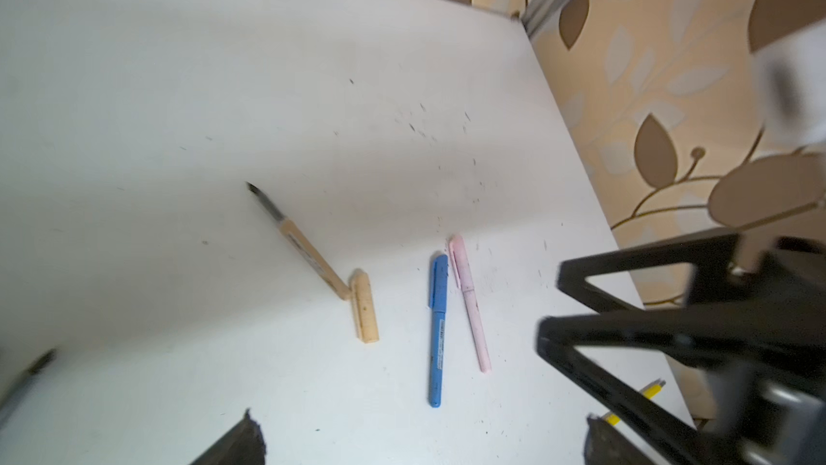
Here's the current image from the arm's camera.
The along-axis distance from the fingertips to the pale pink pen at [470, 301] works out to 22.2 cm.
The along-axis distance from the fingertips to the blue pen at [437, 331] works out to 18.5 cm.
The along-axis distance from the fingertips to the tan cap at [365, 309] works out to 17.1 cm.
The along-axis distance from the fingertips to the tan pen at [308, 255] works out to 18.7 cm.
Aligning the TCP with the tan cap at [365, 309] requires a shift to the left.
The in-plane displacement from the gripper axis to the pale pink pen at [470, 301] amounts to 5.2 cm to the right and 10.7 cm down.
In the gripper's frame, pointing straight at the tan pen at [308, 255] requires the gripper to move down.
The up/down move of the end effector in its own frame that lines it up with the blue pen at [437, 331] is 11.3 cm down.
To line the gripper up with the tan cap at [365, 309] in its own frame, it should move 4.9 cm to the left and 7.8 cm down.
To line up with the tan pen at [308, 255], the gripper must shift left.
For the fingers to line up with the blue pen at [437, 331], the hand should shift 1.6 cm to the right.
